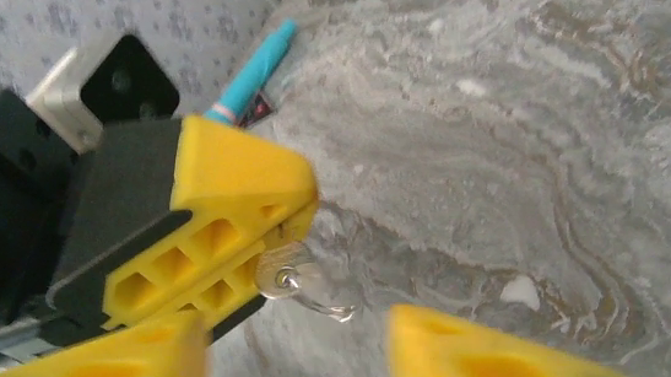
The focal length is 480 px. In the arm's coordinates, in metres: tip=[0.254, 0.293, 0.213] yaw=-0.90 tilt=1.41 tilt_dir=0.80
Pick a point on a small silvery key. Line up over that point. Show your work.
Small silvery key: at (295, 279)
Going straight down, the gripper lands: below the image
Offset right in the image ≈ -0.001 m
Offset up in the image ≈ 0.013 m
Image right, in the arm's axes = (cos(yaw), sin(yaw)) = (cos(-0.90), sin(-0.90)) = (0.622, -0.783)
Image up, in the arm's axes = (-sin(yaw), cos(yaw)) = (0.783, 0.622)
Move = offset right · image right + offset up · image up = -0.001 · (0.622, -0.783) + 0.013 · (0.783, 0.622) = (0.010, 0.009) m
Target = tip + move = (0.254, 0.293) + (0.010, 0.009) = (0.264, 0.302) m
Length of the move = √(0.010² + 0.009²) = 0.013 m
Lined up before the move (within 0.02 m)? 0.013 < 0.02, so yes
